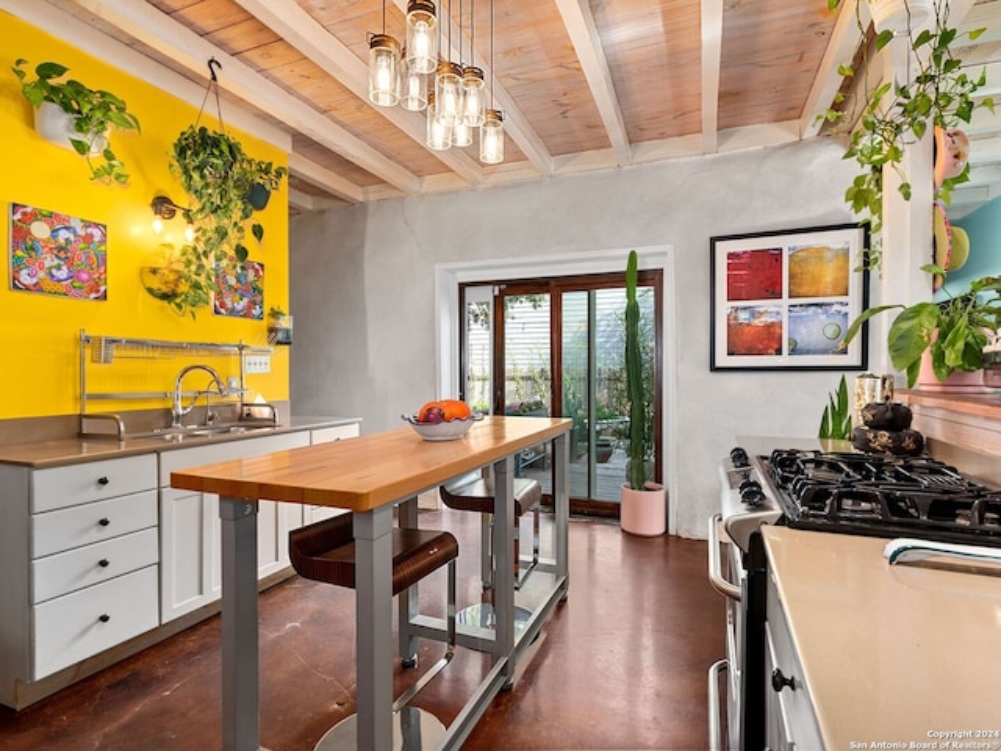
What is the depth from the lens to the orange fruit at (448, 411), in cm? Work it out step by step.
Edge pixels: (416, 416), (471, 410)
Physical size parallel to the image plane ≈ 19.1 cm
Size in the image = sqrt((471 - 416)^2 + (416 - 410)^2) = 55 px
Focal length ≈ 540 px
Distance = focal length * physical size / size in the image = 540 * 19.1 / 55 = 187.5 cm
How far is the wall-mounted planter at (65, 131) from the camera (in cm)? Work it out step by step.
Edge pixels: (33, 109), (101, 151)
Physical size parallel to the image plane ≈ 32.2 cm
Size in the image = sqrt((101 - 33)^2 + (151 - 109)^2) = 80 px
Distance = focal length * physical size / size in the image = 540 * 32.2 / 80 = 217.3 cm
